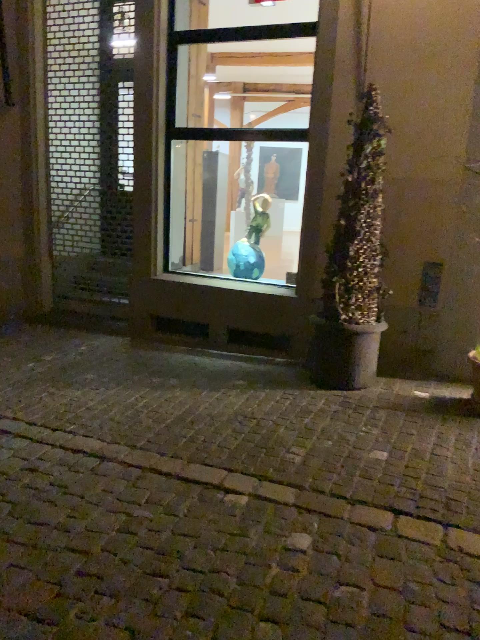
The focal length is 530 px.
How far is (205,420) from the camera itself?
3490mm

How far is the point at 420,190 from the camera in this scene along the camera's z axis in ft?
13.6

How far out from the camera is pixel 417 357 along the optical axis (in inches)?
172

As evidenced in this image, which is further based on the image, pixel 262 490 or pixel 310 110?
pixel 310 110

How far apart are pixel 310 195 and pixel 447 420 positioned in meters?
2.19

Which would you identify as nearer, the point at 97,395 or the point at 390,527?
the point at 390,527

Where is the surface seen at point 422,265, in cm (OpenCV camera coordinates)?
(147, -38, 424)

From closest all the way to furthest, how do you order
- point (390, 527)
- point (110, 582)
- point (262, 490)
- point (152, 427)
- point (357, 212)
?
point (110, 582), point (390, 527), point (262, 490), point (152, 427), point (357, 212)

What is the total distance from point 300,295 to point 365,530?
2639mm

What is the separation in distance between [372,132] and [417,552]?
109 inches

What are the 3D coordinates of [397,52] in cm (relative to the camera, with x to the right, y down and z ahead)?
(121, -199, 404)

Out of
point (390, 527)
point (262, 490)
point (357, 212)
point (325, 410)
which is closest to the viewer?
point (390, 527)

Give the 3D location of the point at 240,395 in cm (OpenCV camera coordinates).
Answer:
(1, 60, 386)

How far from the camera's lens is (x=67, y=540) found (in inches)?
89.2

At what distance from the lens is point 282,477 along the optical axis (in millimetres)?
2797

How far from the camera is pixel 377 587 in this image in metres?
2.02

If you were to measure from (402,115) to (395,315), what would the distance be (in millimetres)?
1579

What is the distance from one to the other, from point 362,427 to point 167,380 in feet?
5.25

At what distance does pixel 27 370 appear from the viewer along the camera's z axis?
14.6ft

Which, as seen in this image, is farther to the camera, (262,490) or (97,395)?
(97,395)

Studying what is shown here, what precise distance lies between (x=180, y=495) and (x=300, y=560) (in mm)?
733

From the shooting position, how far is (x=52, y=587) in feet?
6.45

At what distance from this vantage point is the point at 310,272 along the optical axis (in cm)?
467
